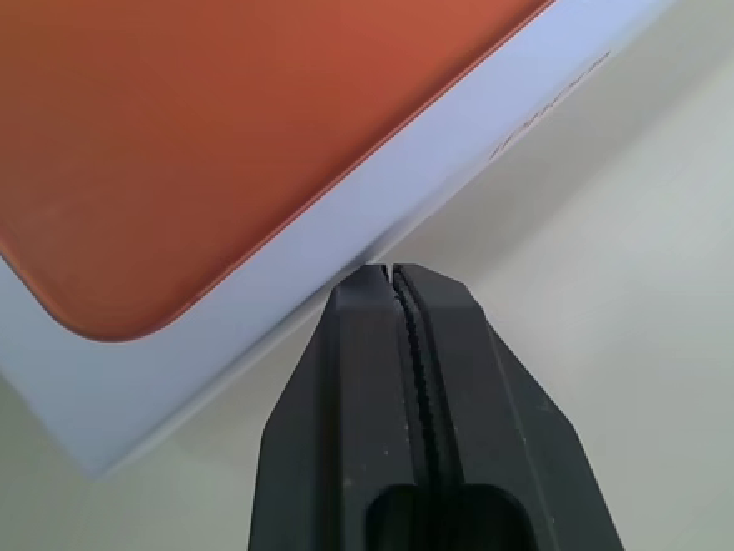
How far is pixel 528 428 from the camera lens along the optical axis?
66mm

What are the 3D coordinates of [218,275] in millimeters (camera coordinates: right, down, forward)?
(-21, 0, 91)

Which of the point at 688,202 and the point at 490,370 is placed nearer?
the point at 490,370

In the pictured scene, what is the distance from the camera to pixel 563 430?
0.222 feet

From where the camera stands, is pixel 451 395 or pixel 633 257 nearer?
pixel 451 395

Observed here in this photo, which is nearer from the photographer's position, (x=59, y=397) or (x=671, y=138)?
(x=59, y=397)

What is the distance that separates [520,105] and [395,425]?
54 mm

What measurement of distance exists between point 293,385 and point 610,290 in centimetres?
8.5

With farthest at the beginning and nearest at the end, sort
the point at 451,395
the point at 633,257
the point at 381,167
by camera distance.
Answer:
the point at 633,257 > the point at 381,167 > the point at 451,395

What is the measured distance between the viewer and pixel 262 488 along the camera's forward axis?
6.2 cm

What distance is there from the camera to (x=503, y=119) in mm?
95

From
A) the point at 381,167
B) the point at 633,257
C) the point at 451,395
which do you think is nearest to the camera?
the point at 451,395

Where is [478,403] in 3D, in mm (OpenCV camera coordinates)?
(11, 13, 66)

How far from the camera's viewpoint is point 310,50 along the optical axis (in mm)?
100

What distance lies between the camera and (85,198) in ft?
0.304

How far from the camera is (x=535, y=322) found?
13.2cm

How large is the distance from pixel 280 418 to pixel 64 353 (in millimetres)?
37

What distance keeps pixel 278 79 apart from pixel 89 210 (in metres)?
0.034

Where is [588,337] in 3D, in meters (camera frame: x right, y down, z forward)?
(0.044, 0.012, 0.133)

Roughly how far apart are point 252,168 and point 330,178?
12 millimetres

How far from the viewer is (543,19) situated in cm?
9.7

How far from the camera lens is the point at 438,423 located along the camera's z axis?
2.57 inches
